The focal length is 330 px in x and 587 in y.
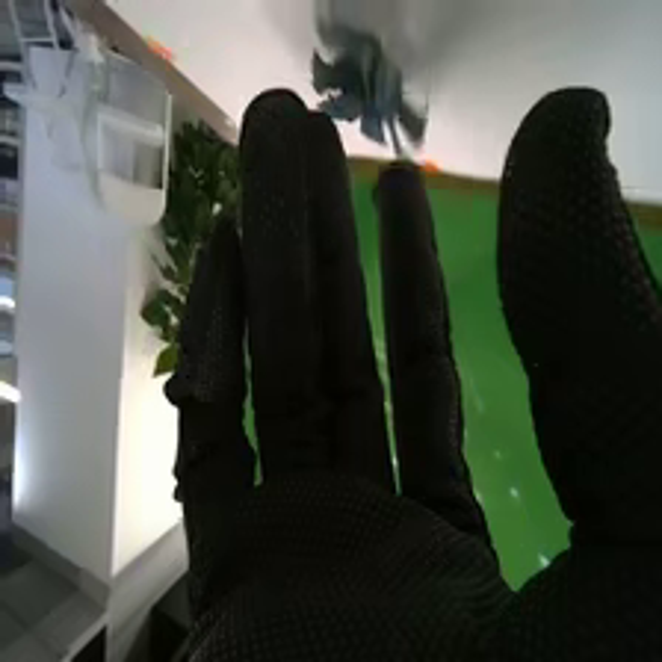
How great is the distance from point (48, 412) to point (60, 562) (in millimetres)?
705

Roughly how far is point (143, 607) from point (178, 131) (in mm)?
2382

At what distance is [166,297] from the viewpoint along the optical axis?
2.682m

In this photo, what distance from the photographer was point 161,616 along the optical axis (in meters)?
3.156

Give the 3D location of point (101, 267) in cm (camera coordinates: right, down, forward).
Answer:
(-179.2, -26.6, 255.4)

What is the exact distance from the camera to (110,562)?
2.624m

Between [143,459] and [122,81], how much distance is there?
1678 mm

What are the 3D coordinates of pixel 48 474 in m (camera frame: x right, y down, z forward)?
(-2.348, 0.674, 2.720)

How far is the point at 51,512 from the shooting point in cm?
272.6

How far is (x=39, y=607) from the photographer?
256.2 centimetres

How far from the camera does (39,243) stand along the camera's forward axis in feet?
8.755

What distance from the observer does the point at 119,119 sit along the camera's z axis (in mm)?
2302

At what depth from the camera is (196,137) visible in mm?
2700

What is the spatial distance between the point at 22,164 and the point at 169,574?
93.44 inches

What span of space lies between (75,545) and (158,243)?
1.532 metres

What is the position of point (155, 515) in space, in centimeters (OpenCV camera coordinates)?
(-162.6, 95.5, 301.0)

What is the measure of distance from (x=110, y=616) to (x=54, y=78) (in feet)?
7.954

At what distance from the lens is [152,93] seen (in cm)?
239.5
